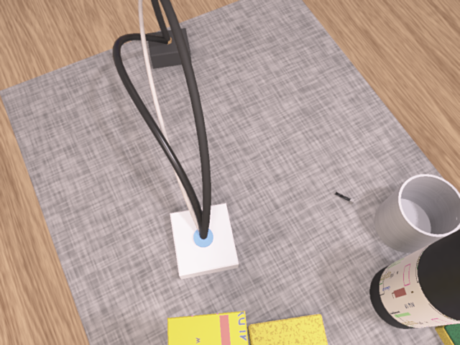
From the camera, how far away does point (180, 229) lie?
0.580 meters

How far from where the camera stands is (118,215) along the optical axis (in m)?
0.620

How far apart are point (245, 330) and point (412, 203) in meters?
0.454

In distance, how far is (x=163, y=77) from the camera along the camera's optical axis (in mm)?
726

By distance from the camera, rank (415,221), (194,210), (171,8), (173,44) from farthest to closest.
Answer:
(173,44)
(415,221)
(194,210)
(171,8)

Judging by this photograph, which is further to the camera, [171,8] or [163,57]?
[163,57]

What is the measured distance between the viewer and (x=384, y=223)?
58.5cm

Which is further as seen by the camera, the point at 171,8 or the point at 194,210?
the point at 194,210

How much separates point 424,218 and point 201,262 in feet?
1.145

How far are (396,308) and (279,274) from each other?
0.526ft

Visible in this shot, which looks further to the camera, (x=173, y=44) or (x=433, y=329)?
(x=173, y=44)

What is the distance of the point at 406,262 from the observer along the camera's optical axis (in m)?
0.481

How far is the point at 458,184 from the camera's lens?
5.097 feet

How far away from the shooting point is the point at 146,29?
1.832 m

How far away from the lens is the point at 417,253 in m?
0.466

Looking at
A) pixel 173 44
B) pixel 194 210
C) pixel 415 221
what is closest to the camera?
pixel 194 210

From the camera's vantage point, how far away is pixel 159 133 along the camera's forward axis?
1.658ft

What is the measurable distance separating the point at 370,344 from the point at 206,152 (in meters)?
0.348

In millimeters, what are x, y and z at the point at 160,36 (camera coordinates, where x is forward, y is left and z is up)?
(692, 119, 233)

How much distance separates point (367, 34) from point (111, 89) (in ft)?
4.881

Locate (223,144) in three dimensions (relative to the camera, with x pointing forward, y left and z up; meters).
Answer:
(0.674, 0.010, 0.047)

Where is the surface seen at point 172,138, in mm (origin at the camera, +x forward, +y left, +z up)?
(676, 96, 57)

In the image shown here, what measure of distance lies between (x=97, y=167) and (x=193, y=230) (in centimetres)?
19.9
